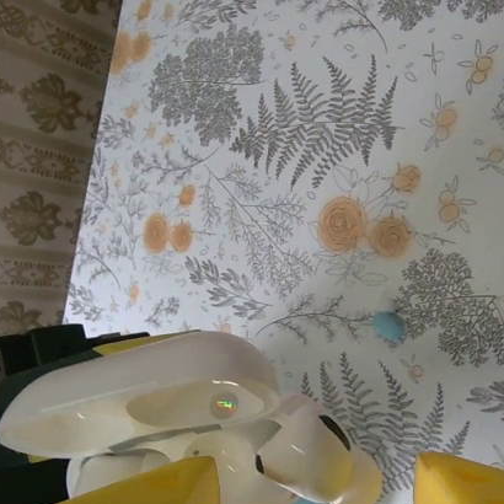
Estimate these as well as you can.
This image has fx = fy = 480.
Prompt: If grasping right here misses the pale blue earbud at (389,326), was the gripper too far to the right or left in the camera view?
Response: Left

Prompt: Would a small leftward shift of the gripper, as seen by the wrist camera, take it toward or away from the pale blue earbud at (389,326)?
Response: Away from

Prompt: If the pale blue earbud at (389,326) and the white earbud at (310,459) were towed in a line straight toward the camera, would the pale blue earbud at (389,326) be in front?
Response: No

Prompt: If they were matching objects, which would take up fewer pixels in this wrist-camera shot, the pale blue earbud at (389,326) or the white earbud at (310,459)?
Response: The pale blue earbud

